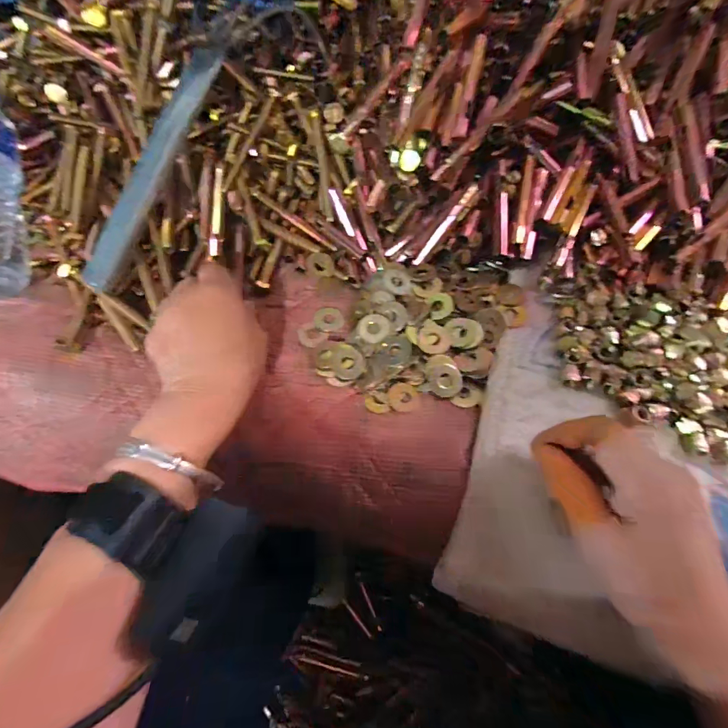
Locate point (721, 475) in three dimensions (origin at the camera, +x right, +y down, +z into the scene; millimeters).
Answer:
(229, 71, 256)

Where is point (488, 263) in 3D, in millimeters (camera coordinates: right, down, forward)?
(106, -85, 341)

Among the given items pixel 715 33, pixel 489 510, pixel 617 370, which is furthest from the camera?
pixel 715 33

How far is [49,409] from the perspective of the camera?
31.4 cm

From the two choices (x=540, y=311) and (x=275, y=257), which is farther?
(x=275, y=257)

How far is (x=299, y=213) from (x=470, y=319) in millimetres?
198

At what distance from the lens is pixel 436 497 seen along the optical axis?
0.28m

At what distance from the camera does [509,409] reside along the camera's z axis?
0.28 metres

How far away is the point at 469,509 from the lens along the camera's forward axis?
261mm

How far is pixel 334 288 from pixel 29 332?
254 millimetres

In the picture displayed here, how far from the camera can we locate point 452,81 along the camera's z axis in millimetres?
320

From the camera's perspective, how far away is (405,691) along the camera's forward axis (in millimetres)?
595

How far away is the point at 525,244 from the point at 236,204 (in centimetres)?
25.5

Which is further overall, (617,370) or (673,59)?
(673,59)

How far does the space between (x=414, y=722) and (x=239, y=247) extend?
681mm

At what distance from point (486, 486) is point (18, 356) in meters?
0.37

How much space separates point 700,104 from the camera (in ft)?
1.05

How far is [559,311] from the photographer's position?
0.32 metres

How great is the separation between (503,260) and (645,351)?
127 millimetres

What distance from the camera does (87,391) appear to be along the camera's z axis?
31.2cm

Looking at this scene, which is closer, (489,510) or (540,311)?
(489,510)

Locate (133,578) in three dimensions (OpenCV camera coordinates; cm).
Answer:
(-11.6, 10.8, 20.2)

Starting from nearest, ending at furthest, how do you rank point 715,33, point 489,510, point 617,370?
point 489,510
point 617,370
point 715,33
